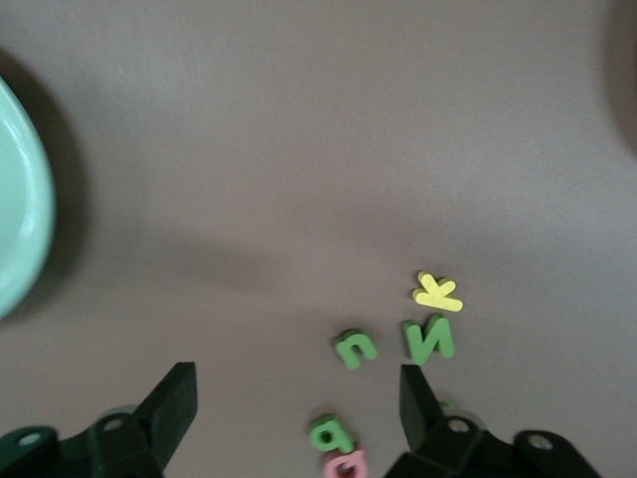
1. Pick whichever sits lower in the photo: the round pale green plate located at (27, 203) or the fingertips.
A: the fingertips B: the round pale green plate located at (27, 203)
A
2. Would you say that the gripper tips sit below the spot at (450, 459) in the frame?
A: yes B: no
B
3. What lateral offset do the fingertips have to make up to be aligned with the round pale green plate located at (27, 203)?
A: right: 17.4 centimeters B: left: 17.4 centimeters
B
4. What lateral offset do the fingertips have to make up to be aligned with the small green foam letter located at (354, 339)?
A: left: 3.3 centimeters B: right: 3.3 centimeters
B
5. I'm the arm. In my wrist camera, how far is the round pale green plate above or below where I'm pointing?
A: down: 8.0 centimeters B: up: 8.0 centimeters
B
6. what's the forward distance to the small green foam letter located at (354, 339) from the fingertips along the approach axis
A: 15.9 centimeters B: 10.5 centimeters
B
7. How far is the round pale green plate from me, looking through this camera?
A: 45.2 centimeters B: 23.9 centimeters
B
